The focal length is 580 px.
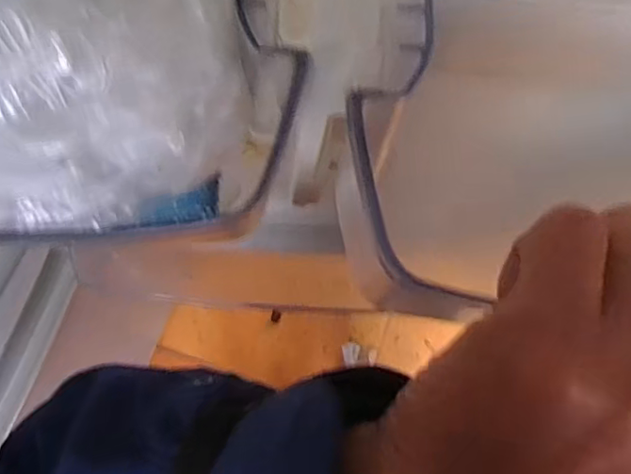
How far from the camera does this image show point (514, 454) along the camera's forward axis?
14.0cm

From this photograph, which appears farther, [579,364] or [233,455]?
[233,455]

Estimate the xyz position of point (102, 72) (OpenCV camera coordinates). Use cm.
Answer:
(-5.4, -4.2, 14.0)

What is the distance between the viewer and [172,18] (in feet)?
0.49

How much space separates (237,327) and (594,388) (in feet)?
3.92

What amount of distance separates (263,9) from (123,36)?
0.04m

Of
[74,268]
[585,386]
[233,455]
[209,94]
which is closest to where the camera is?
[585,386]

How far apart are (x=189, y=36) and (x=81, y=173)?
49mm

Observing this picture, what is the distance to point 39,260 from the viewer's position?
658 millimetres

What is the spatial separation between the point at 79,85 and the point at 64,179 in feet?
0.10

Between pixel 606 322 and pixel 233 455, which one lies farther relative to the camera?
pixel 233 455

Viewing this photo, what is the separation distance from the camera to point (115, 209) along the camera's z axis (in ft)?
0.56

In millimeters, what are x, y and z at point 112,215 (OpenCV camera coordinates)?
(-63, -7, 172)

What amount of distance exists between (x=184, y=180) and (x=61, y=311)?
0.60 meters

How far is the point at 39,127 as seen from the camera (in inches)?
5.57

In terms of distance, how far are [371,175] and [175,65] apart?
0.204ft

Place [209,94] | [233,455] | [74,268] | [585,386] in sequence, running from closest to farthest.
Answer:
1. [585,386]
2. [209,94]
3. [233,455]
4. [74,268]

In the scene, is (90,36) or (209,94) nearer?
(90,36)

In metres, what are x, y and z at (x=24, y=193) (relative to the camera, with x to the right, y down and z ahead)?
(-0.085, -0.013, 0.162)

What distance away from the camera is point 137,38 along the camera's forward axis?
0.14 m

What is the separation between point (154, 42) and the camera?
0.15 m

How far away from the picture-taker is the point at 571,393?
5.21 inches

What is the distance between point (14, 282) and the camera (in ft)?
2.11
